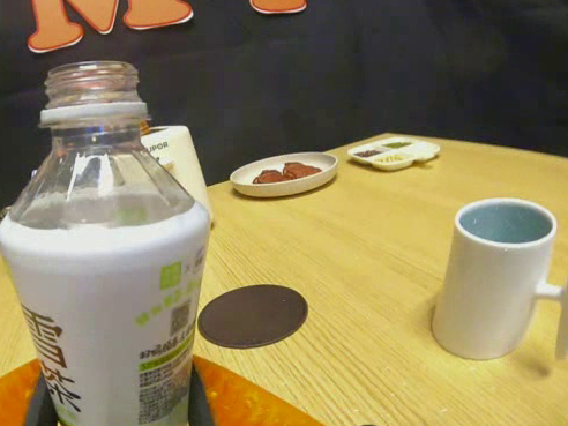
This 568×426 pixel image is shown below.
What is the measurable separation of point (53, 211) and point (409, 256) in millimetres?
322

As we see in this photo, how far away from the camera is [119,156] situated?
8.6cm

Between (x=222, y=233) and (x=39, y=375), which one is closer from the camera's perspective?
(x=39, y=375)

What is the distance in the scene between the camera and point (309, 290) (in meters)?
0.311

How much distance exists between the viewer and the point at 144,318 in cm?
8.3

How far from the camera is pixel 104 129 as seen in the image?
84 millimetres

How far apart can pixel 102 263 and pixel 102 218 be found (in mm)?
12

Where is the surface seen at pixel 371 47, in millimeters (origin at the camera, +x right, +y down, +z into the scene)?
(271, -470, 896)

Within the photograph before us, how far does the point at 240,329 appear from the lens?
0.267 metres

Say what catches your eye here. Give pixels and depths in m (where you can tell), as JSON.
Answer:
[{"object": "white divided dish", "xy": [393, 154], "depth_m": 0.658}, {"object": "white cup", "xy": [497, 277]}, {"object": "wooden table", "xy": [367, 353], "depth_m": 0.228}, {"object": "pale container", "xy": [184, 163], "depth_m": 0.459}, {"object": "small plate", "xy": [284, 173]}, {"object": "dark round coaster", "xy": [254, 315], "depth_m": 0.282}]

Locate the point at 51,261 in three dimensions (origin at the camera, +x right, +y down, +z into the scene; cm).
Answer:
(-4.9, 1.3, 6.9)

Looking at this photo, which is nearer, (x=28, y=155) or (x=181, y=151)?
(x=181, y=151)

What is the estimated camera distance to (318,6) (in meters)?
0.802

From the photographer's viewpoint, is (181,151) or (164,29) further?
(164,29)

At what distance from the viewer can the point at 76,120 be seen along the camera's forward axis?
0.263ft

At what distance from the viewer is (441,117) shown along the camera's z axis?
106.6 cm

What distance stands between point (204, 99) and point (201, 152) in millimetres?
122

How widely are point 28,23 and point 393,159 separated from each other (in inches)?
28.43
